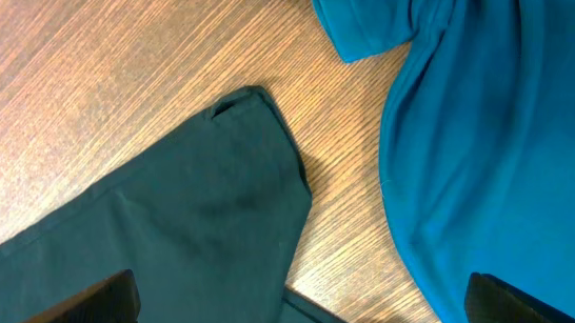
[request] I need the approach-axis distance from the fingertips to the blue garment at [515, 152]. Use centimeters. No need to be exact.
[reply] around 12cm
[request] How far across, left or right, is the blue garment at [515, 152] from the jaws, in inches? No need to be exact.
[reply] right 5in
